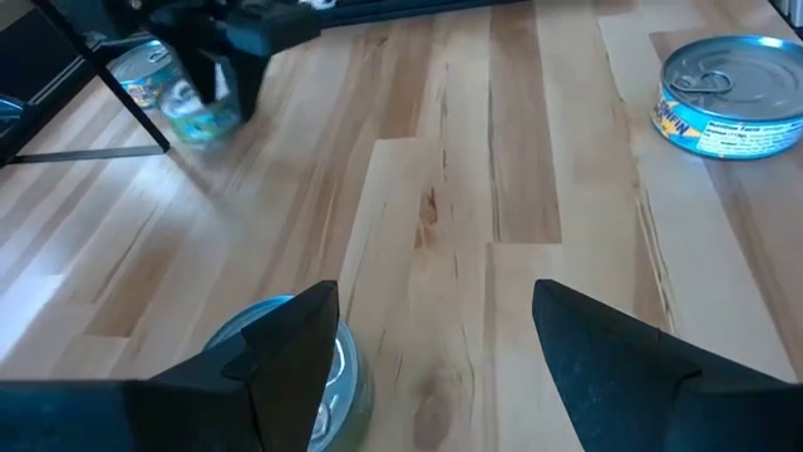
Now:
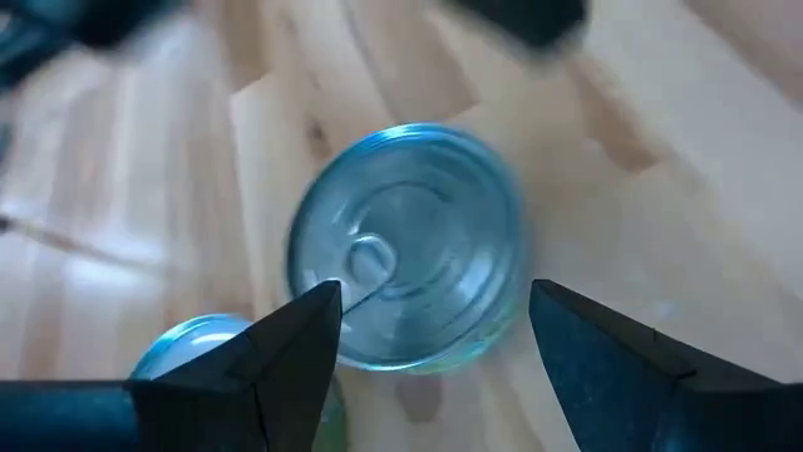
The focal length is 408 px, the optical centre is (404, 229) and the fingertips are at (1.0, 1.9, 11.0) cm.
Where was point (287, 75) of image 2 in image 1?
[427, 145]
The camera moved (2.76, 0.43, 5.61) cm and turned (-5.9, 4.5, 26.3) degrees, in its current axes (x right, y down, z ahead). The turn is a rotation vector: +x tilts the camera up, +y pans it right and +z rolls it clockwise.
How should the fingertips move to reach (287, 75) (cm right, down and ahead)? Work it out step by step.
Match in image 1: (427, 145)
Lens distortion: small
Without the rotation = (427, 145) rotated by (5.9, -4.5, -26.3) degrees = (346, 107)
Disparity in x = 346 − 287 = 59 px
Pixels from centre = 346 − 404 = -58 px
Depth = (focal length × move right − pixels from centre × move ahead) ÷ disparity = (408 × 2.76 − (-58) × 5.61) ÷ 59 = (1126.08 − (-325.38)) ÷ 59 = 1451.46 ÷ 59 = 24.6 cm
Right of the camera = (x − centre x) × depth ÷ focal length = (287 − 404) × 24.6 ÷ 408 = -7.1 cm
Down from the camera = (y − centre y) × depth ÷ focal length = (75 − 229) × 24.6 ÷ 408 = -9.3 cm
From the fingertips = (right, down, depth) − fingertips = (-7.1, -9.3, 24.6) − (1.0, 1.9, 11.0) = (-8.1, -11.2, 13.6) cm
Between the fingers? no
